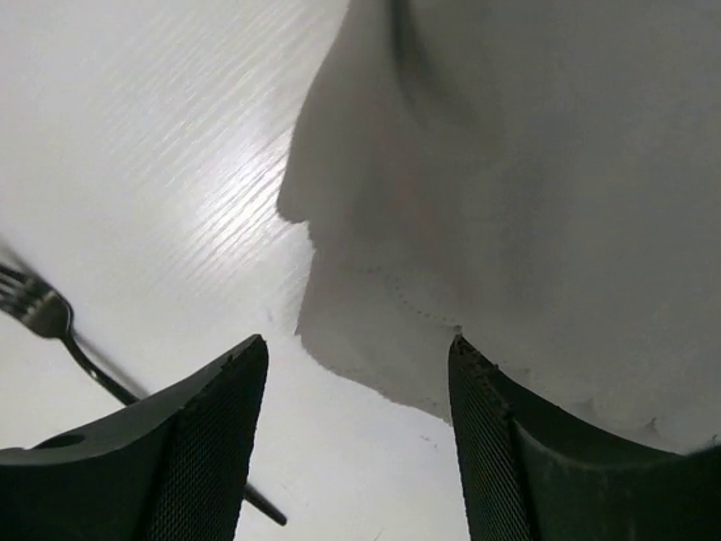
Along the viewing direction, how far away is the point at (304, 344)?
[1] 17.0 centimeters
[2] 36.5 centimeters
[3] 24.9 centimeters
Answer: 3
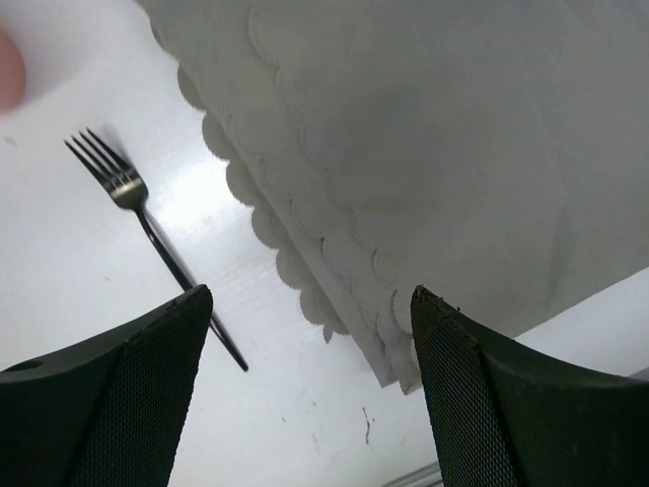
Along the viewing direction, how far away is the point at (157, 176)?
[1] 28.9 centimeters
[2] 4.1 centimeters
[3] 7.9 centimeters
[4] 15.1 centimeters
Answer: 1
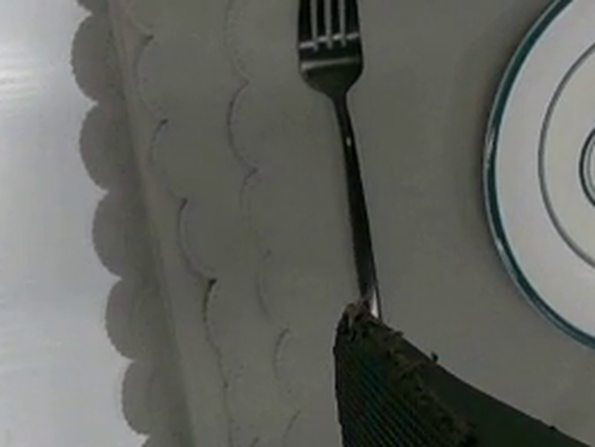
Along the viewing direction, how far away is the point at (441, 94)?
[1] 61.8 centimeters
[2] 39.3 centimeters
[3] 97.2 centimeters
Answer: 2
